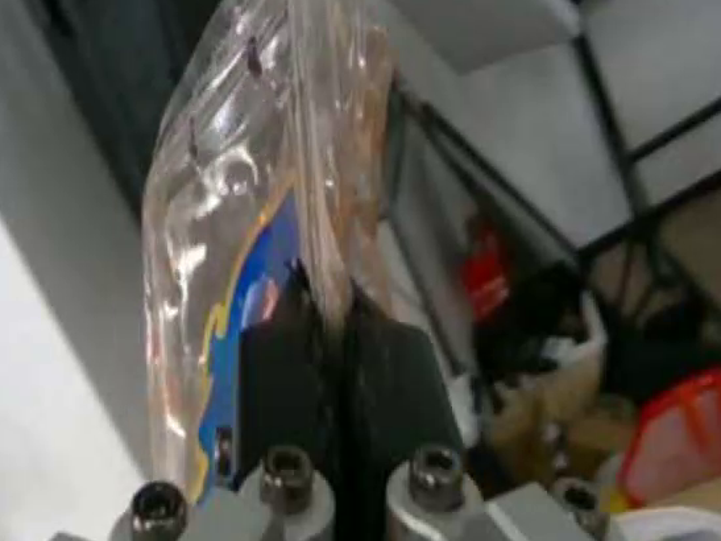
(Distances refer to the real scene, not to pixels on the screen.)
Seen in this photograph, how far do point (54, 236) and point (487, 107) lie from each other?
219.9 cm

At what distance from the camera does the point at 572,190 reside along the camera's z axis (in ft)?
9.144

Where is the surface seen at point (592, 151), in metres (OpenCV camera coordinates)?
(0.902, -0.350, 2.714)

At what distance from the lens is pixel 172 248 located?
165mm

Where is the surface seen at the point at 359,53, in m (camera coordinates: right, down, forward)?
(-0.001, -0.037, 0.151)

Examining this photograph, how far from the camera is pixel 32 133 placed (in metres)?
0.749

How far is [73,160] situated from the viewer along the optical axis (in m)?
0.805

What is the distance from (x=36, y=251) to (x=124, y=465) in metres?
0.225

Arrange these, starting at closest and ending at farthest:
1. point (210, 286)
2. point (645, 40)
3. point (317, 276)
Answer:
point (317, 276)
point (210, 286)
point (645, 40)

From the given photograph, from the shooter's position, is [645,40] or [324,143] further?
[645,40]

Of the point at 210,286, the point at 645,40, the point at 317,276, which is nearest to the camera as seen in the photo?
the point at 317,276

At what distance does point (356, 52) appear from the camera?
0.151 metres

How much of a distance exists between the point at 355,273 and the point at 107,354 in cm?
71.4

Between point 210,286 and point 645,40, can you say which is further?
point 645,40

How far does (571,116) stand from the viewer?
8.811 feet

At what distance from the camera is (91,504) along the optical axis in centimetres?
78.8

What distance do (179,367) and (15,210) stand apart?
0.644m

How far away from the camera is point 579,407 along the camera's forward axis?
1904 mm

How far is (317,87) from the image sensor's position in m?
0.144

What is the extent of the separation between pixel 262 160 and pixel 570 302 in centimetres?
222.1

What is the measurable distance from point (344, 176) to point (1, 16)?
2.581ft

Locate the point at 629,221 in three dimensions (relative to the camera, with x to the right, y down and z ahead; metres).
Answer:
(1.051, -0.142, 2.732)
